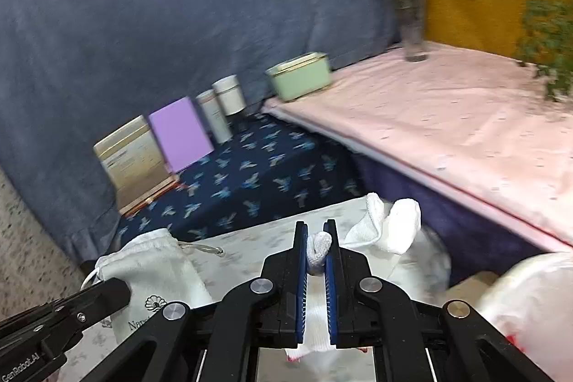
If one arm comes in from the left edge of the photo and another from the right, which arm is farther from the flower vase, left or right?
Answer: Left.
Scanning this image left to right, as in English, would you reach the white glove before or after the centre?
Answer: After.
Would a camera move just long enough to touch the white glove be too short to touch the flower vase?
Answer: Yes.
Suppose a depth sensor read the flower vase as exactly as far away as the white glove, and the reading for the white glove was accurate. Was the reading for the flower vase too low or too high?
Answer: Too low.
